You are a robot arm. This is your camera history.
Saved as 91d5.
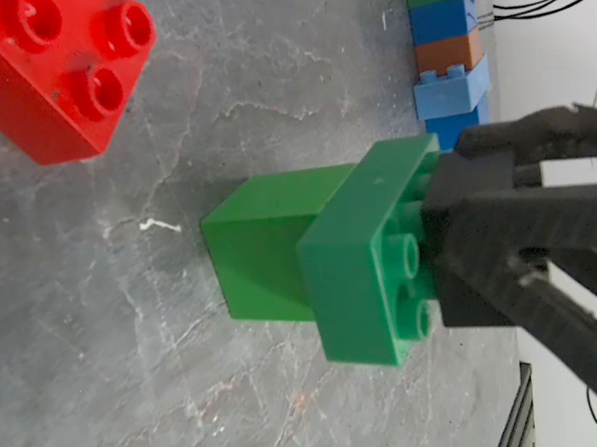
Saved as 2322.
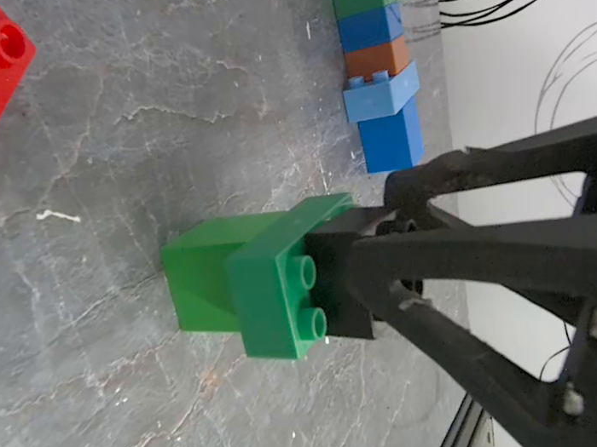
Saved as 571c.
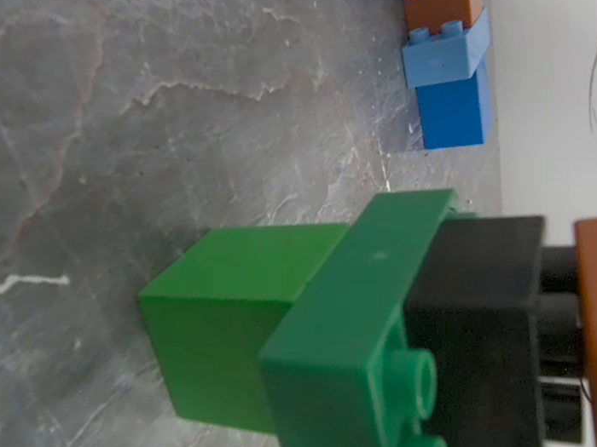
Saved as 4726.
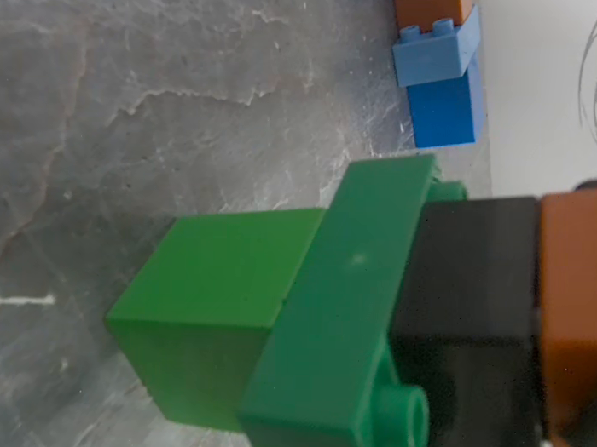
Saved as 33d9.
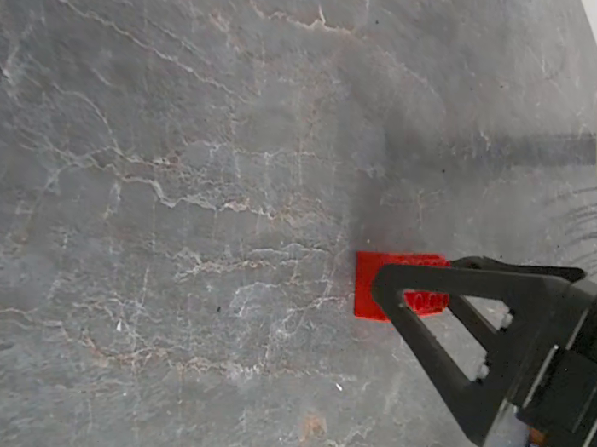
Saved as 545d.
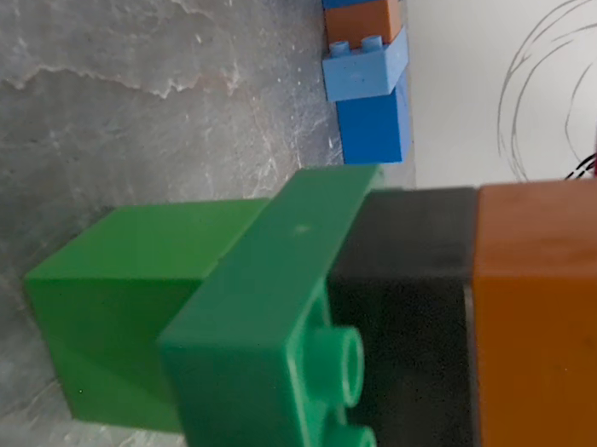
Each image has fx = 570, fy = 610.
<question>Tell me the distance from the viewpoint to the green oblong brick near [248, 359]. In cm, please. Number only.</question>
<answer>7.0</answer>
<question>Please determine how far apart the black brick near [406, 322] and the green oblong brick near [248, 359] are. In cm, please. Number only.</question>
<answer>2.3</answer>
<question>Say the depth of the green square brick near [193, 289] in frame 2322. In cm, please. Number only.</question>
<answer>20.1</answer>
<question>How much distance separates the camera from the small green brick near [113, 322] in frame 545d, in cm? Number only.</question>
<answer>9.9</answer>
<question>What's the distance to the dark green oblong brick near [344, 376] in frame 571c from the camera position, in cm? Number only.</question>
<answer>8.3</answer>
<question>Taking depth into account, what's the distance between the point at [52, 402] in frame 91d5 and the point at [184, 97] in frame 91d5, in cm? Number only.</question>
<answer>8.3</answer>
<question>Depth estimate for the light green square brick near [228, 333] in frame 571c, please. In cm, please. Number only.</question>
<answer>11.2</answer>
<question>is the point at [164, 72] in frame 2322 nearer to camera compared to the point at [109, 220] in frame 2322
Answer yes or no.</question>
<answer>No</answer>
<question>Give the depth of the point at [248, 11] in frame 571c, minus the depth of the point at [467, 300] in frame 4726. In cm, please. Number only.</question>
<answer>7.6</answer>
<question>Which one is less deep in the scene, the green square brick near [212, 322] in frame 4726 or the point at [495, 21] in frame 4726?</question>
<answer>green square brick near [212, 322] in frame 4726</answer>
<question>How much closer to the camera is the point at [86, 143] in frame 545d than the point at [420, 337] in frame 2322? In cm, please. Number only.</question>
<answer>3.7</answer>
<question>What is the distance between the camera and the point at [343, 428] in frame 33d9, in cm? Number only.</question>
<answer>29.1</answer>
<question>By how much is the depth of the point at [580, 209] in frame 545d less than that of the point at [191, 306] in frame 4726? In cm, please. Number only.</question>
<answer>2.0</answer>
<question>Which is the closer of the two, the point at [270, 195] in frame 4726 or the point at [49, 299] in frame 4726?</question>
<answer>point at [49, 299] in frame 4726</answer>
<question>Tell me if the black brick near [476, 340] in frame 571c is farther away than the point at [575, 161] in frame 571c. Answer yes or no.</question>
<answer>No</answer>
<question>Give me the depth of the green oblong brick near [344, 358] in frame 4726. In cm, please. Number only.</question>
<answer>8.5</answer>
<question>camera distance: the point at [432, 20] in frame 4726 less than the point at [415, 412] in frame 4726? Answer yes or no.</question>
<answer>No</answer>
